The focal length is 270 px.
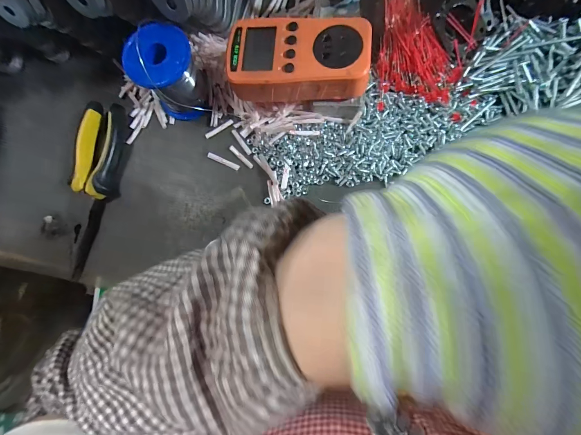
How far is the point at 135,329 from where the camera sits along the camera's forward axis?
100mm

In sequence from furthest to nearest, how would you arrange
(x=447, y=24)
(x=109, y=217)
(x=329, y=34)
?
(x=109, y=217)
(x=447, y=24)
(x=329, y=34)

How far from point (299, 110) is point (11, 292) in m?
0.95

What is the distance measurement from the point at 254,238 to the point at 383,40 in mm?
273

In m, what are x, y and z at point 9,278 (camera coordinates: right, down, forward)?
(-0.748, 0.162, 0.716)

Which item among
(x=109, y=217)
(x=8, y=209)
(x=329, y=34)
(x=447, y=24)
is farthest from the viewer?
(x=8, y=209)

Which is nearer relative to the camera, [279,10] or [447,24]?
[447,24]

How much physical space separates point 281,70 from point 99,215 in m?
0.24

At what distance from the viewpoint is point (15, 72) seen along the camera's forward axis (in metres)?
0.32

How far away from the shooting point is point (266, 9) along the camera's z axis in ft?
1.02

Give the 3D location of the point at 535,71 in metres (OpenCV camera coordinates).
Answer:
(0.232, -0.138, 0.254)

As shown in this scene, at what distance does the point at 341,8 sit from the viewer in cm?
27.0

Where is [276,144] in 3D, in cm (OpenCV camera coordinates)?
(-1.4, -7.5, 27.6)

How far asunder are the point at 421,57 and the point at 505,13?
102 mm

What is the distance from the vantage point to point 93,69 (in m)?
0.34

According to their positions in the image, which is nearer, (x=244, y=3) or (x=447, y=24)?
(x=447, y=24)

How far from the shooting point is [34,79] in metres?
0.33

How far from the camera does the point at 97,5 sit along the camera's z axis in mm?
237

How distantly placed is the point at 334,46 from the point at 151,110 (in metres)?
0.21

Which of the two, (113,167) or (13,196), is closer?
(113,167)

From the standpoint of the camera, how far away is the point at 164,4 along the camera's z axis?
8.94 inches

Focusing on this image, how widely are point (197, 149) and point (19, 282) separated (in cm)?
83.6

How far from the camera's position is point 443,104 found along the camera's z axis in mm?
266
